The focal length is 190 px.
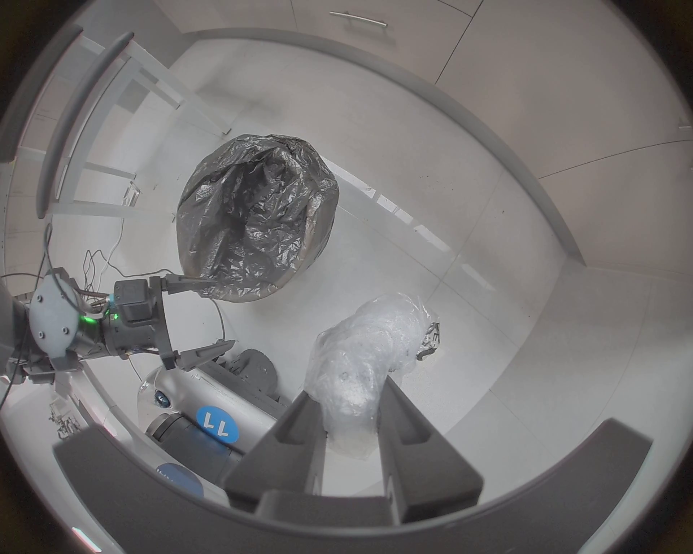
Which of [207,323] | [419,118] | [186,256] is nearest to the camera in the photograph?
[186,256]

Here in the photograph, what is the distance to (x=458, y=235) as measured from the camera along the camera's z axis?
1.508 ft

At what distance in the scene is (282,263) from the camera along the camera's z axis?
0.232 metres

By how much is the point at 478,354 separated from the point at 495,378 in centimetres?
16.6

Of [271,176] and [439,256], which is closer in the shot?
[271,176]

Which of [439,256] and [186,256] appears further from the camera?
[439,256]

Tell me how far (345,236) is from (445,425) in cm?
77.9

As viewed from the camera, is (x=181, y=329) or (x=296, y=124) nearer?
(x=296, y=124)

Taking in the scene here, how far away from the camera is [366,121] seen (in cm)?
41.9

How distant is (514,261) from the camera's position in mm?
465

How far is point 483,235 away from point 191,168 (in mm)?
913

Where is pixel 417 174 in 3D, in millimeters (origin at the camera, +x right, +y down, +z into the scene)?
(188, -272, 439)

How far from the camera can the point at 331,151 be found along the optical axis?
43.4 cm

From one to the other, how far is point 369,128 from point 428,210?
0.277 metres

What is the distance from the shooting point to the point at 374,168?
1.441ft

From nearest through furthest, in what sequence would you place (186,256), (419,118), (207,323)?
(186,256), (419,118), (207,323)

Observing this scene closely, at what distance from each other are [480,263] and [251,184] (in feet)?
1.913

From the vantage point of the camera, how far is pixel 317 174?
22.5cm

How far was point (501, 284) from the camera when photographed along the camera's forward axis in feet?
1.560

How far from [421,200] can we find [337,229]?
23.5 cm

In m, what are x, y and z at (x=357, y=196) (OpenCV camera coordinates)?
(0.029, -0.203, 0.451)

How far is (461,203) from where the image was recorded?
44.8 centimetres

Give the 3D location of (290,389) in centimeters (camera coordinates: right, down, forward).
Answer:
(-17.5, 35.4, 51.7)
